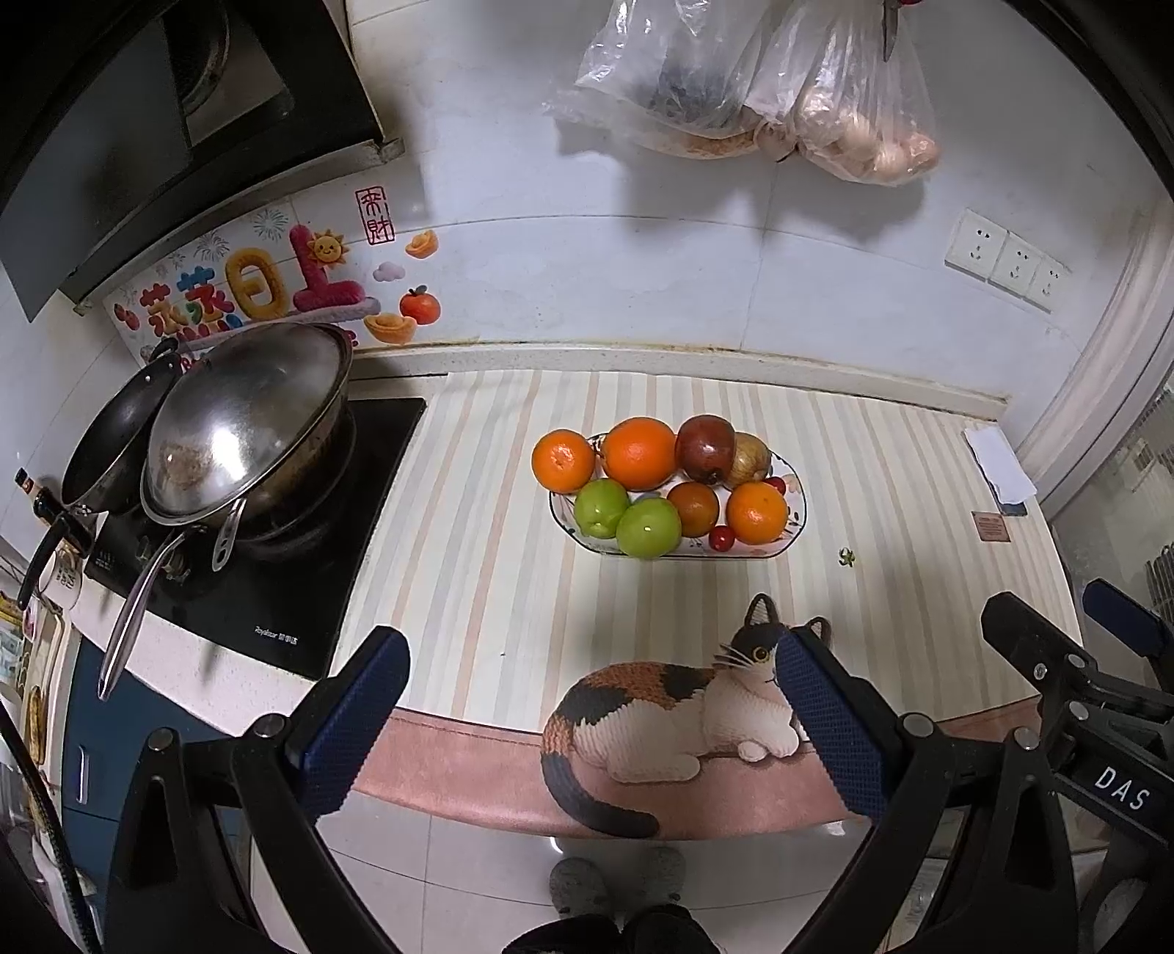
If the fingers spread to 4 in, is the dark red apple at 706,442 narrow enough for them? Return JSON.
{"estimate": true}
How should the oval plate at 695,548 be displaced, using the camera's left/right, up/down and forward/back directions, so that it sits where the dark red apple at 706,442 is? I need it in inches. Use signs: + is right and down and forward. Return JSON.
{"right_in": 0.1, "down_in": -4.1, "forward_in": -1.6}
